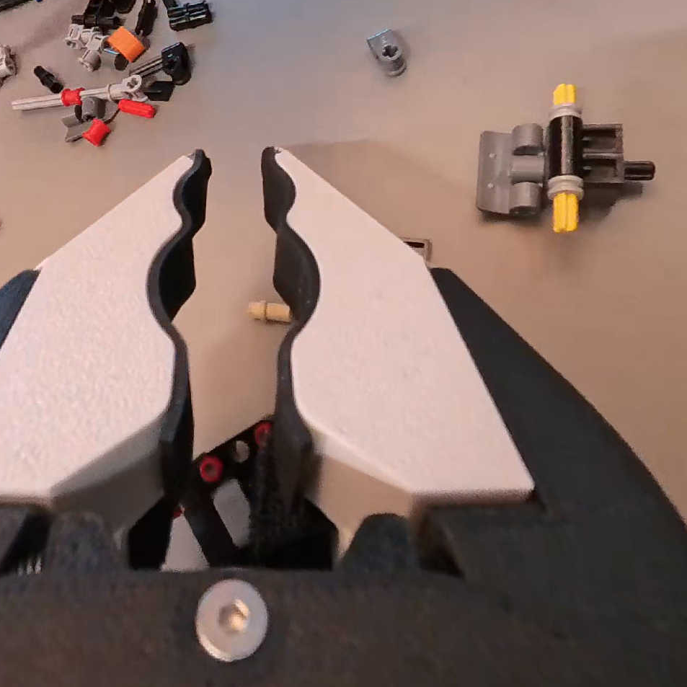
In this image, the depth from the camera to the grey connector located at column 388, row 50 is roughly 0.17 metres.
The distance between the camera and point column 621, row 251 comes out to 0.16 metres.
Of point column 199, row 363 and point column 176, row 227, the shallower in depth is point column 176, row 227.
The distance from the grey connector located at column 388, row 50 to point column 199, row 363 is 0.11 metres.
